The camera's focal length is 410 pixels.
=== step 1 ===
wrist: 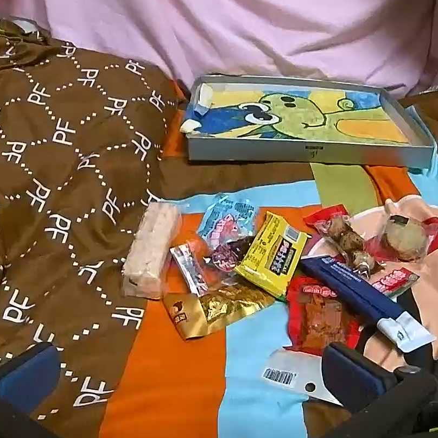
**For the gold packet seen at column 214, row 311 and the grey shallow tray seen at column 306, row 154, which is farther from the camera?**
the grey shallow tray

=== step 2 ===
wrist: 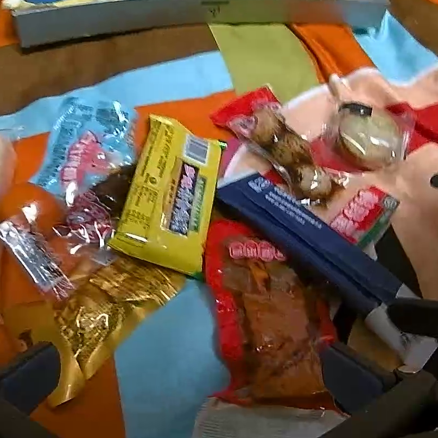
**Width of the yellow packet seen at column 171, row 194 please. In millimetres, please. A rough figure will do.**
Something like 50 mm.

